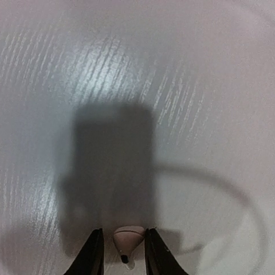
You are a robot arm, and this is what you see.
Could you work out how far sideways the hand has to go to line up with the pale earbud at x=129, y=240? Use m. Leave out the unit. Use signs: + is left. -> -0.003
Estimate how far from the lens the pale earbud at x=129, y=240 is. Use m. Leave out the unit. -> 0.086
